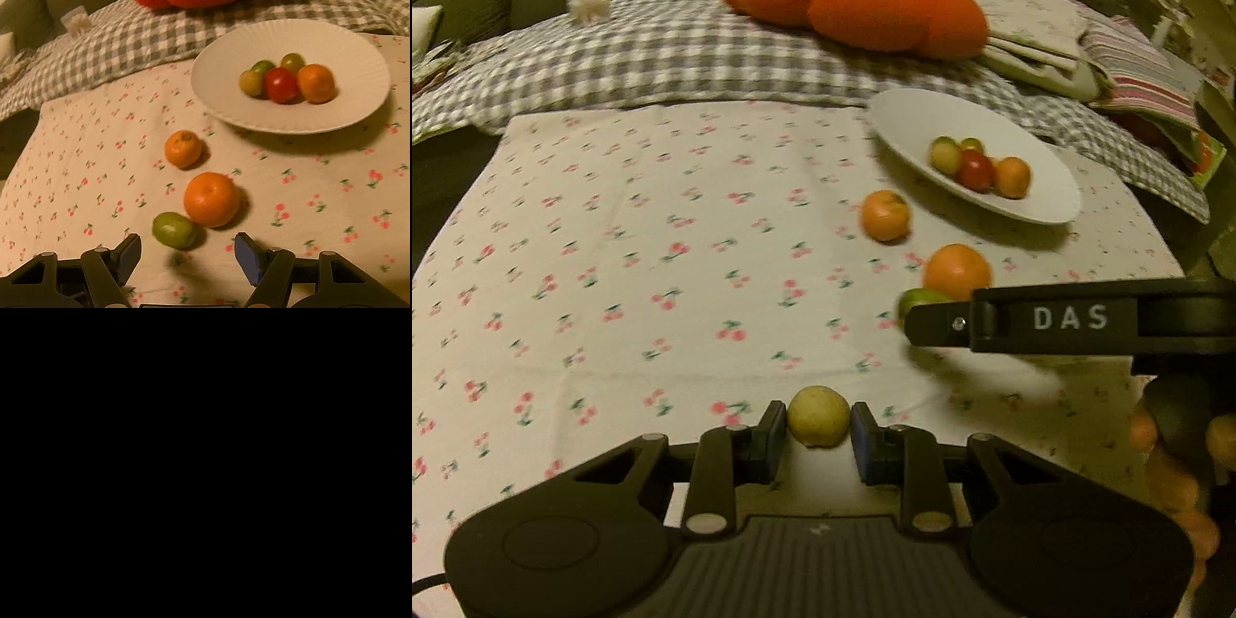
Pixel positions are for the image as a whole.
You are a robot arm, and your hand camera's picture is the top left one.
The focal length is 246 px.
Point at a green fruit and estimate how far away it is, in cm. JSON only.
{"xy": [174, 230], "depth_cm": 17.5}
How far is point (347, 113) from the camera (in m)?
0.164
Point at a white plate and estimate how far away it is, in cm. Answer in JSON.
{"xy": [221, 97], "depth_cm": 22.8}
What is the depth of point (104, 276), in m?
0.075
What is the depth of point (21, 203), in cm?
30.9
